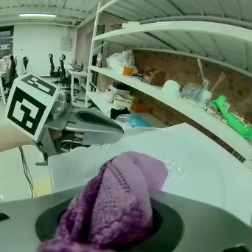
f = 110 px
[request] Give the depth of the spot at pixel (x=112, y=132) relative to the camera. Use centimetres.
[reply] About 18.8cm.
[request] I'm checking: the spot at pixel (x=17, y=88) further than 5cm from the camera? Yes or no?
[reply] Yes.
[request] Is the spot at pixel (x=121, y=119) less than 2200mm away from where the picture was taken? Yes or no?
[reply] Yes.
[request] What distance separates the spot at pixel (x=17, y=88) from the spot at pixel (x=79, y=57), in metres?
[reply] About 4.911m.
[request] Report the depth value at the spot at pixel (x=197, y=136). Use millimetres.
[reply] About 333mm.
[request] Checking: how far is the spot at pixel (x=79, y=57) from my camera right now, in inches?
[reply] About 151.1in.
